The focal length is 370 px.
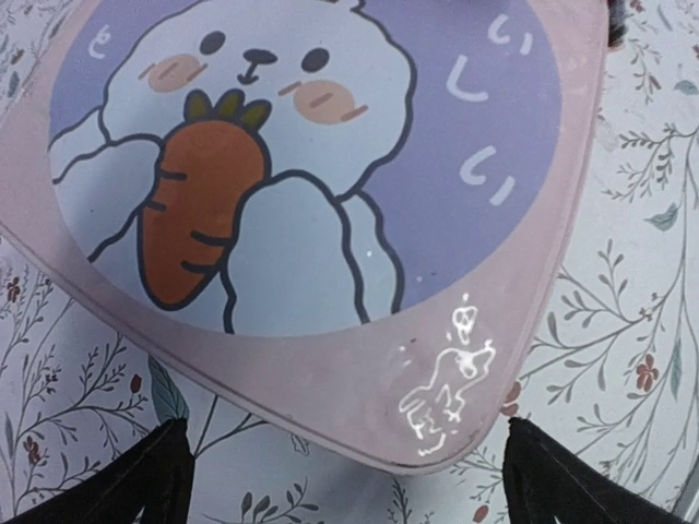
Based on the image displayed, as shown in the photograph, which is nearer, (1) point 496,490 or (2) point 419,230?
(2) point 419,230

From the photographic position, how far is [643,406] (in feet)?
0.403

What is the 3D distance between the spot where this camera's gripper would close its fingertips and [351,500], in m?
0.055

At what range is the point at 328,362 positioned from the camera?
0.260ft

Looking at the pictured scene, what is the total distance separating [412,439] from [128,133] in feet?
0.342

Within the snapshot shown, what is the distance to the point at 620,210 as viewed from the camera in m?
0.140

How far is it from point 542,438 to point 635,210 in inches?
5.05

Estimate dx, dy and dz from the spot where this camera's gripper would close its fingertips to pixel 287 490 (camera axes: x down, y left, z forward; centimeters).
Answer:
(4.2, 2.4, 3.4)

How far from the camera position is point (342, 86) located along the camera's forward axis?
8.7 centimetres

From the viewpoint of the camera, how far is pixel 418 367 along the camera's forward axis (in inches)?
3.09

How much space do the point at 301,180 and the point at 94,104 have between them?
71mm

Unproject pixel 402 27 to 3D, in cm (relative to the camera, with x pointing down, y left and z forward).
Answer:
(-6.4, -1.6, 9.1)

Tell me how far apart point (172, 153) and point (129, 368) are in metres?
0.107

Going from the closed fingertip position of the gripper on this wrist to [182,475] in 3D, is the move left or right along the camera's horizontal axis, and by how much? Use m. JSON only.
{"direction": "left", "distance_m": 0.046}

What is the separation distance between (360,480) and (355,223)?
10.4cm

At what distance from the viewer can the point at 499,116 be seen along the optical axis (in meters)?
0.085

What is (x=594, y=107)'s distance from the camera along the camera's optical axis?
8.7 centimetres

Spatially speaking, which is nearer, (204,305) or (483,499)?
(204,305)

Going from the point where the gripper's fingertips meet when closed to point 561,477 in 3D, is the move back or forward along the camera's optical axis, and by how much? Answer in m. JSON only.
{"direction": "back", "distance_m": 0.032}

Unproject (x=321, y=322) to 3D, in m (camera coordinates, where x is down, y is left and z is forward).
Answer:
(0.014, 0.005, 0.080)

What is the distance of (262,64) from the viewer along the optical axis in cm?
8.8

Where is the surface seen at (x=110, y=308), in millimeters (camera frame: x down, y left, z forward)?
(13, 59, 80)

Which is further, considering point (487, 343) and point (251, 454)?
point (251, 454)

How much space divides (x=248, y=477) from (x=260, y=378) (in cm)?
8.3

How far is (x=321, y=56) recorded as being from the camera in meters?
0.089
